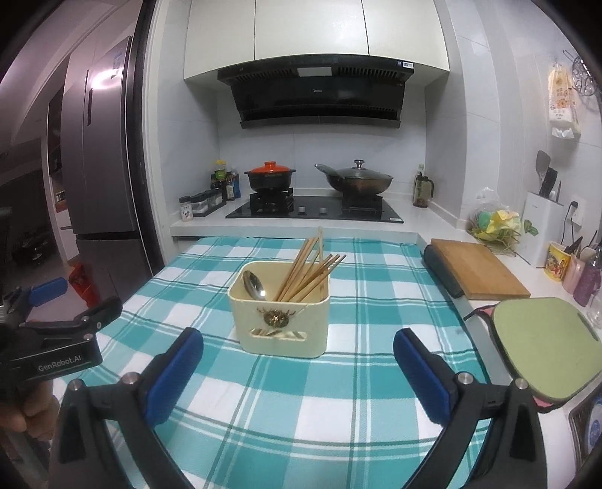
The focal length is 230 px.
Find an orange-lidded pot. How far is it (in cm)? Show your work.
Pixel: (269, 174)
Edge pixels: (248, 177), (292, 175)
Size in pixels = √((292 - 248)² + (177 - 175)²) = 44 px
Actual size ≈ 20.6 cm
Distance = focal length × actual size / size in pixels = 230 × 20.6 / 44 = 107.7 cm
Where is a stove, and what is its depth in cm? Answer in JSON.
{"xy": [314, 210], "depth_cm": 99.8}
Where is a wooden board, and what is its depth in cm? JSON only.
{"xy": [478, 269], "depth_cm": 46.1}
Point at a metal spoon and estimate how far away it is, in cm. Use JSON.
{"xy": [254, 284], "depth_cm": 42.4}
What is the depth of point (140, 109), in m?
0.62
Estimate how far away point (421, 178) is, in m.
1.06
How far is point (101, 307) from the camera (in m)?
0.12
